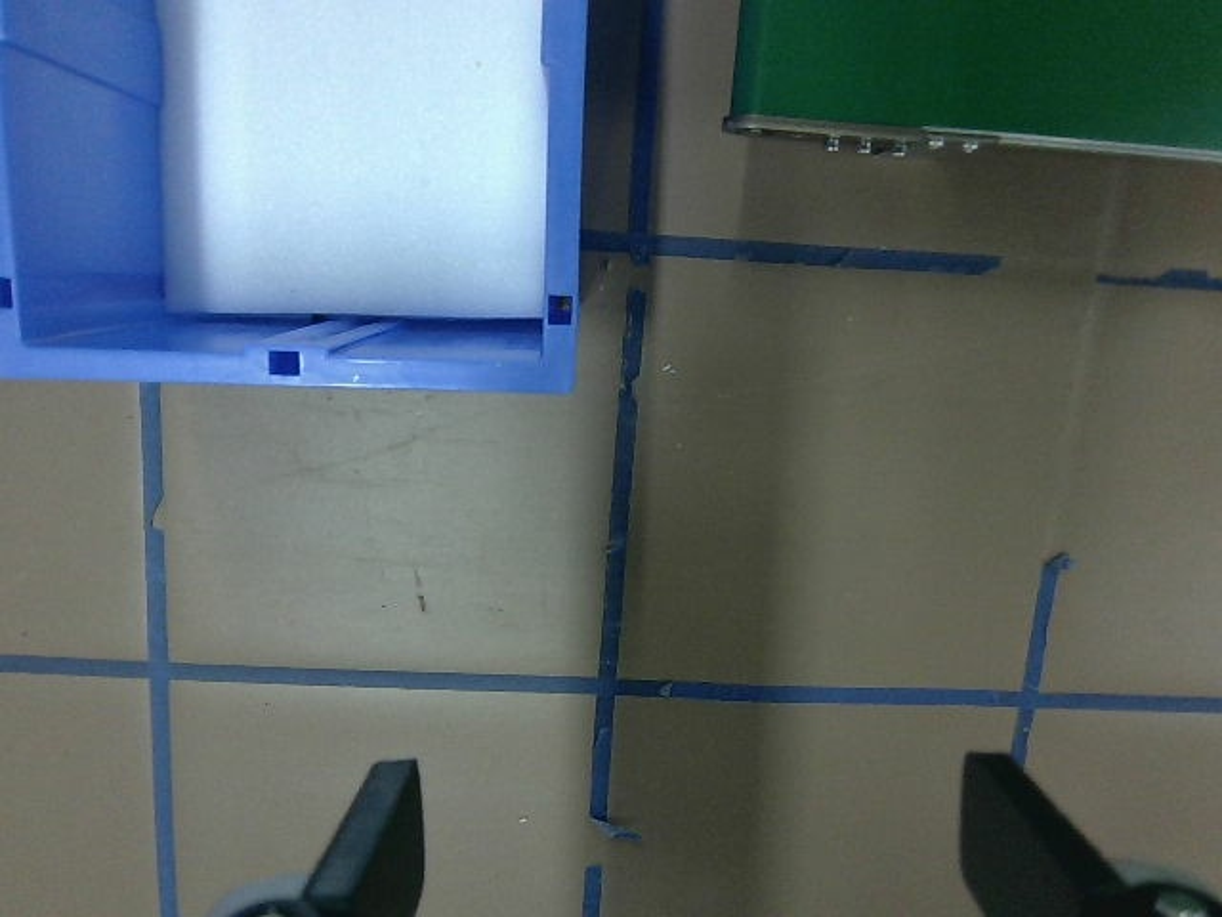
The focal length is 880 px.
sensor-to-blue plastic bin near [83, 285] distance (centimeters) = 34
